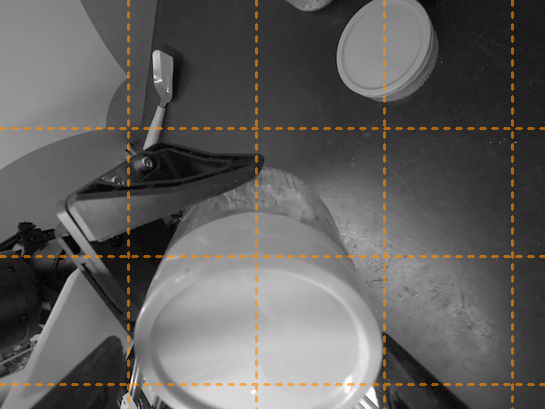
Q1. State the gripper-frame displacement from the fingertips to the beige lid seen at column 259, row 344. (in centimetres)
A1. Right 0.6 cm / up 1.0 cm / back 0.5 cm

